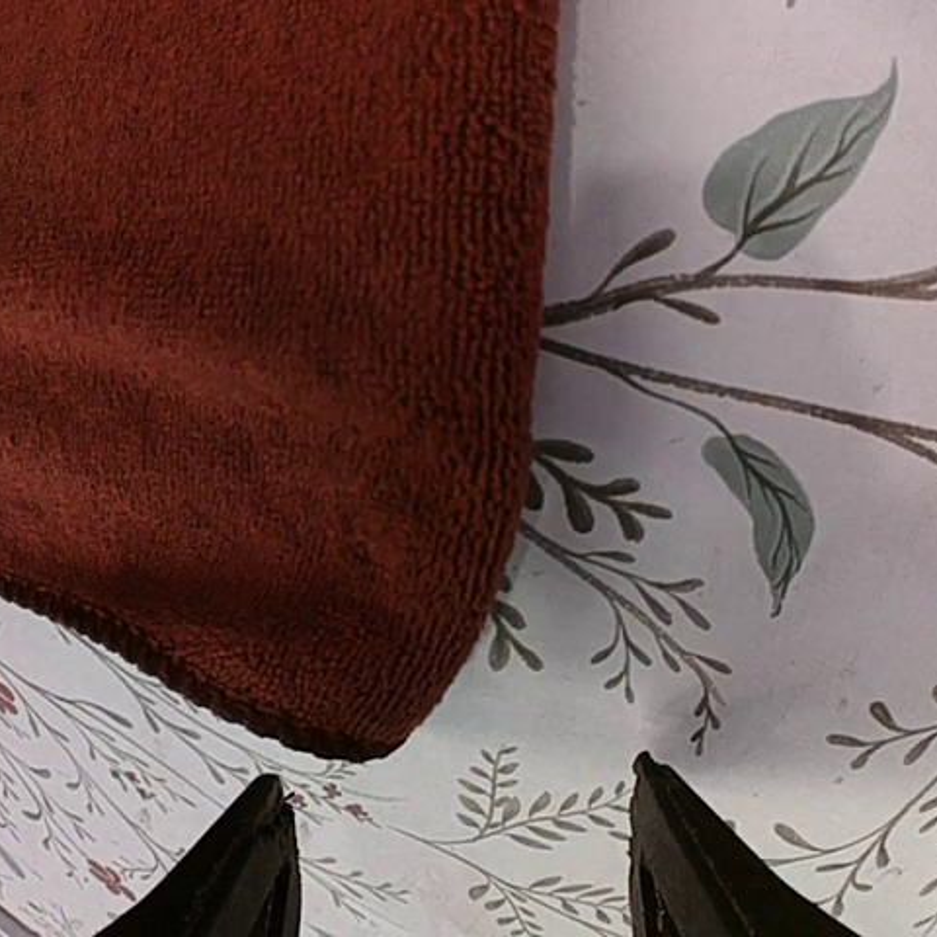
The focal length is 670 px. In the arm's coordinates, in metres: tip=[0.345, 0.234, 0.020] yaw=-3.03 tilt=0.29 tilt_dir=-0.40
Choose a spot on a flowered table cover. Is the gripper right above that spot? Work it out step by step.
Flowered table cover: at (791, 580)
Spot straight below the gripper: (481, 750)
Offset right in the picture ≈ 0.045 m
Offset up in the picture ≈ 0.036 m
Picture right, in the arm's axes = (cos(yaw), sin(yaw)) = (cos(-3.03), sin(-3.03)) = (-0.994, -0.111)
Picture up, in the arm's axes = (-sin(yaw), cos(yaw)) = (0.111, -0.994)
Move = offset right · picture right + offset up · picture up = 0.045 · (-0.994, -0.111) + 0.036 · (0.111, -0.994) = (-0.041, -0.041) m
Goal = tip + move = (0.345, 0.234) + (-0.041, -0.041) = (0.304, 0.193) m
Length of the move = √((-0.041)² + (-0.041)²) = 0.058 m
Lined up (within 0.02 m)? 0.058 ≥ 0.02, so no
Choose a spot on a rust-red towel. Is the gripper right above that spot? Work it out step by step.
Rust-red towel: at (184, 268)
Spot straight below the gripper: (481, 750)
Offset right in the picture ≈ -0.035 m
Offset up in the picture ≈ 0.079 m
Picture right, in the arm's axes = (cos(yaw), sin(yaw)) = (cos(-3.03), sin(-3.03)) = (-0.994, -0.111)
Picture up, in the arm's axes = (-sin(yaw), cos(yaw)) = (0.111, -0.994)
Move = offset right · picture right + offset up · picture up = -0.035 · (-0.994, -0.111) + 0.079 · (0.111, -0.994) = (0.044, -0.075) m
Goal = tip + move = (0.345, 0.234) + (0.044, -0.075) = (0.389, 0.159) m
Length of the move = √(0.044² + (-0.075)²) = 0.087 m
Lined up (within 0.02 m)? 0.087 ≥ 0.02, so no
